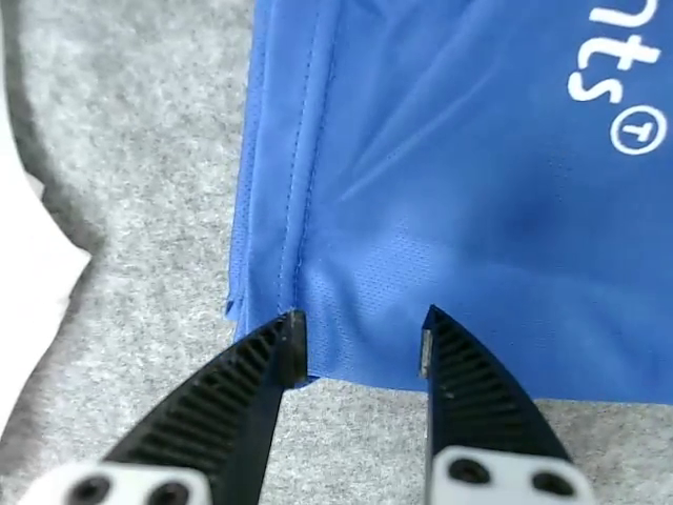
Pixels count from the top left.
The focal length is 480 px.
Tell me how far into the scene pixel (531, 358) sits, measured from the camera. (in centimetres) 16.6cm.
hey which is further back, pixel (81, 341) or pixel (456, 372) Pixel (81, 341).
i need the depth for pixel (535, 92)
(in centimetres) 12.8cm.
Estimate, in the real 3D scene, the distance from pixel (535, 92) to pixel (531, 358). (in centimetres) 9.0cm.
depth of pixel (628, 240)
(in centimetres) 14.7cm.
